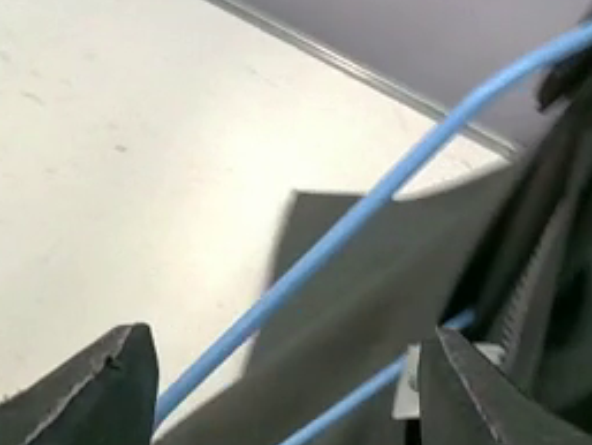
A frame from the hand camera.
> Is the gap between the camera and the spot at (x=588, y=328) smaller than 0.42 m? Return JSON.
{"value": true}
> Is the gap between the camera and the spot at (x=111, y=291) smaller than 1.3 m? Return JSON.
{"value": true}
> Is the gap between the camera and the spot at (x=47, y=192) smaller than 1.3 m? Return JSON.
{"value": true}
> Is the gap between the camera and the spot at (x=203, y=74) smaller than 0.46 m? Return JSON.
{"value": false}
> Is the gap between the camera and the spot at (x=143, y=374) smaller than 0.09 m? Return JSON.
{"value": false}
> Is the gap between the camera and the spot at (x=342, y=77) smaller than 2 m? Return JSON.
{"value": true}
